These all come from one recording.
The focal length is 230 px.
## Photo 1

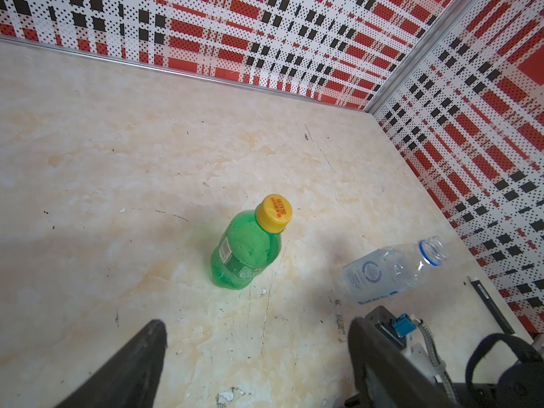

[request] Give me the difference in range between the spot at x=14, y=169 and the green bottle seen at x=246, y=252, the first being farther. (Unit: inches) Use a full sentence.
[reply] The depth offset of the spot at x=14, y=169 relative to the green bottle seen at x=246, y=252 is 1.5 inches.
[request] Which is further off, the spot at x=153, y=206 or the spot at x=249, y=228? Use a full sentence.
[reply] For the spot at x=153, y=206 versus the spot at x=249, y=228, the deeper object is the spot at x=153, y=206.
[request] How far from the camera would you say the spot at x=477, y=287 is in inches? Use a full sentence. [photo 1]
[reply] From the look of it, the spot at x=477, y=287 is 21.6 inches from the camera.
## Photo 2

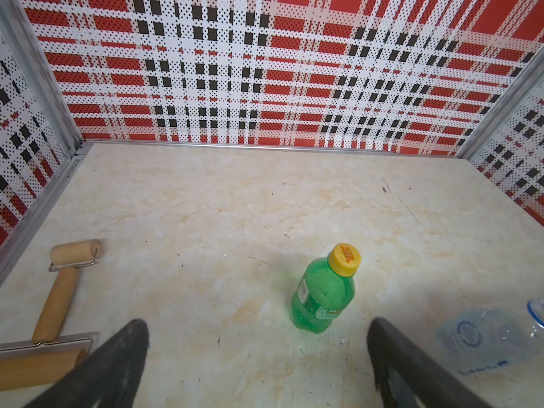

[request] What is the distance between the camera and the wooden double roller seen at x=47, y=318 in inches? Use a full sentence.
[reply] The distance between the lens and the wooden double roller seen at x=47, y=318 is 10.7 inches.
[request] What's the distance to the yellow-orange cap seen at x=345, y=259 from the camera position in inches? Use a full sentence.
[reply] The distance between the lens and the yellow-orange cap seen at x=345, y=259 is 9.5 inches.
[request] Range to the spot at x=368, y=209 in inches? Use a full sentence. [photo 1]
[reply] The range from the camera to the spot at x=368, y=209 is 21.2 inches.
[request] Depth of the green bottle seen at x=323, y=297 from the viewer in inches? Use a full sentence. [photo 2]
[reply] The green bottle seen at x=323, y=297 appears at a camera distance of 10.5 inches.
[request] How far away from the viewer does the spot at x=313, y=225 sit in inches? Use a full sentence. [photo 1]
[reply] In camera coordinates, the spot at x=313, y=225 has a depth of 17.1 inches.
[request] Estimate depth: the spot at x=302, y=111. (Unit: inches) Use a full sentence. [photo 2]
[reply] From where the picture was taken, the spot at x=302, y=111 is about 25.7 inches away.
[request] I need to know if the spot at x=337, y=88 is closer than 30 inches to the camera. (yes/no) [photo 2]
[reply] Yes
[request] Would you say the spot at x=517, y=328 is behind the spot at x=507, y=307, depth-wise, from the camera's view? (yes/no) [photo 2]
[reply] No
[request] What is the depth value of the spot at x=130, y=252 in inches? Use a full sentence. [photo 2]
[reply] From where the picture was taken, the spot at x=130, y=252 is about 14.7 inches away.
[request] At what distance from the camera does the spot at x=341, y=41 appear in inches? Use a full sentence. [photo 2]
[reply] The spot at x=341, y=41 lies at roughly 21.3 inches from the camera.
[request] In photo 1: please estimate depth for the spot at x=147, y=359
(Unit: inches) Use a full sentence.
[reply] The spot at x=147, y=359 lies at roughly 2.9 inches from the camera.
